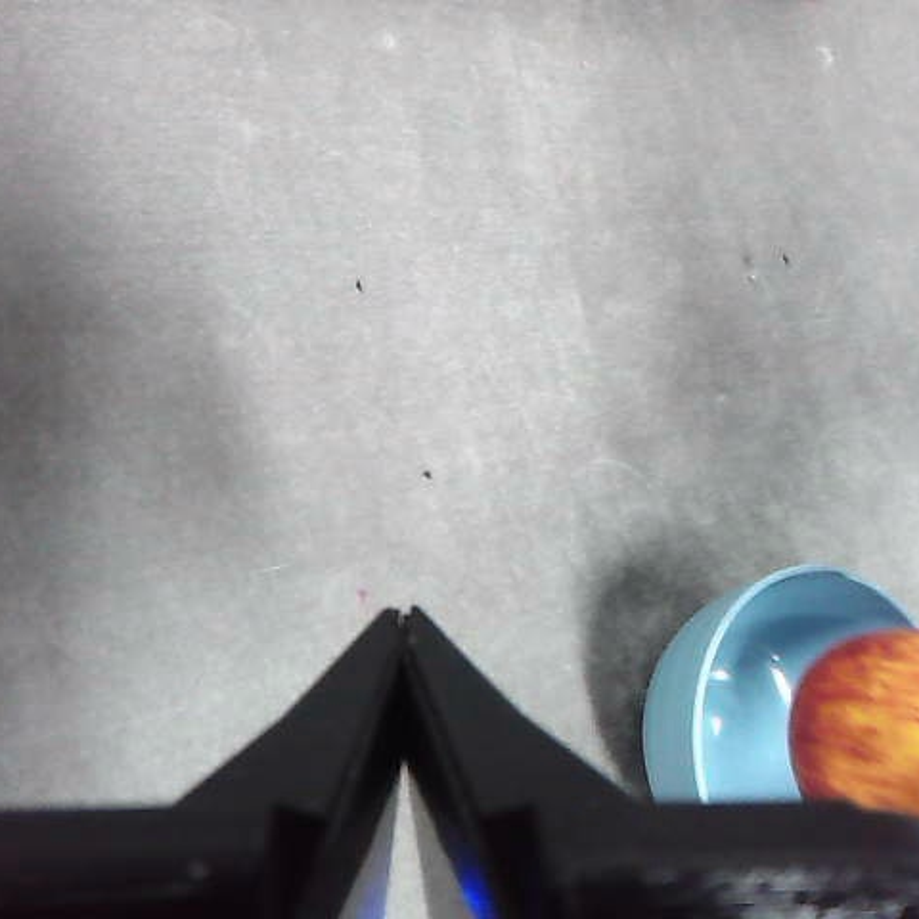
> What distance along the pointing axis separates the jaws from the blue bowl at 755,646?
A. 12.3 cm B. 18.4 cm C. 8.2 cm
B
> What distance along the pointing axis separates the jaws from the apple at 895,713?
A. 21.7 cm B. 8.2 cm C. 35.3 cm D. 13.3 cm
B
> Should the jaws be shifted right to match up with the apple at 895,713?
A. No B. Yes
B
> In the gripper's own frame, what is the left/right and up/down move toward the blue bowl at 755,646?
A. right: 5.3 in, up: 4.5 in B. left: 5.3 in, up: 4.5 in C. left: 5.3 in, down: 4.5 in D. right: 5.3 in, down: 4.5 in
D
